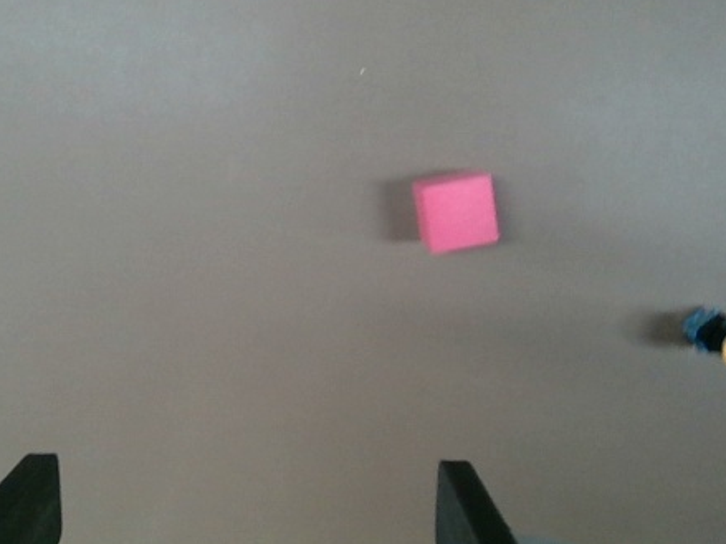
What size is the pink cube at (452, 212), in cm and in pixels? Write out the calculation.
Physical size ~ 6.8 cm
Edges: (417, 218), (495, 205)
Size in pixels = sqrt((495 - 417)**2 + (218 - 205)**2) = 79 px
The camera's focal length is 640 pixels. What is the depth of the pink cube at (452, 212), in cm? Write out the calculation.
Depth = focal length * physical size / size in pixels = 640 * 6.8 / 79 = 55.1 cm
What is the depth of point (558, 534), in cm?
68.0
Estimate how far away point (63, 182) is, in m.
0.633
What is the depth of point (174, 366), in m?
0.666
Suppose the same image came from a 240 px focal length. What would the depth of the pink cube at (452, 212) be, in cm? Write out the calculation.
Depth = focal length * physical size / size in pixels = 240 * 6.8 / 79 = 20.7 cm
